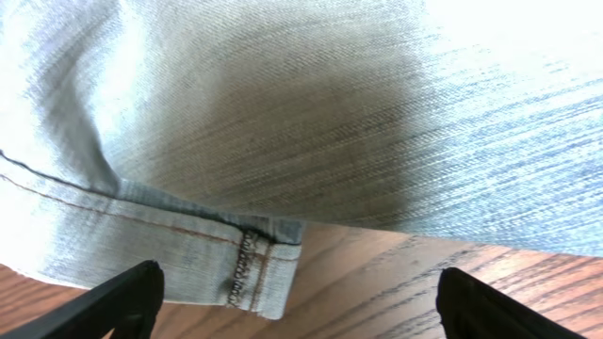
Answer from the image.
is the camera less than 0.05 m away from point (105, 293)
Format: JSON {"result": false}
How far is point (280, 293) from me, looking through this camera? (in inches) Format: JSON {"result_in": 5.2}
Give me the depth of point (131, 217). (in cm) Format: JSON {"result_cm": 12.0}
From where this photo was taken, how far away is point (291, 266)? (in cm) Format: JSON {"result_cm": 12.8}
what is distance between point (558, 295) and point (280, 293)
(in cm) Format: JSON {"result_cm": 11.0}
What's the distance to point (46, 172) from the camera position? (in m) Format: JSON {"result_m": 0.113}
